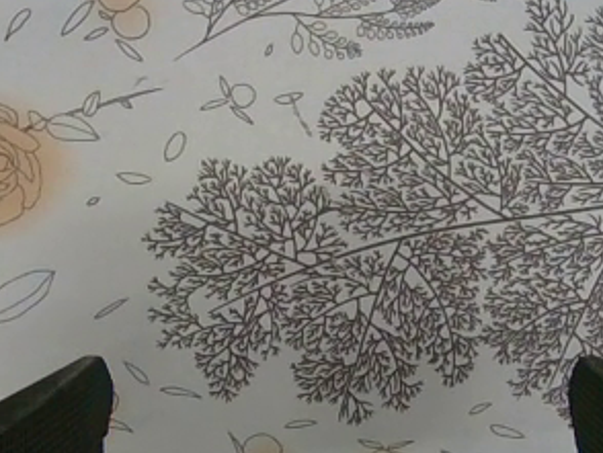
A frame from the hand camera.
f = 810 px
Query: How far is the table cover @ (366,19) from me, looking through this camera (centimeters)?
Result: ~19.2 centimeters.
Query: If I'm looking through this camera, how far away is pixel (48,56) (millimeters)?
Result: ~191 millimeters.
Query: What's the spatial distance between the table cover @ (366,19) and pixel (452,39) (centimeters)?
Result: ~2.1 centimeters.
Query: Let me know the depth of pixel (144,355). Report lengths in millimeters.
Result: ~197 millimeters.
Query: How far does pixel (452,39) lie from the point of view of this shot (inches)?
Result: ~7.6 inches.
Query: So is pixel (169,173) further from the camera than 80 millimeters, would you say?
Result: Yes.
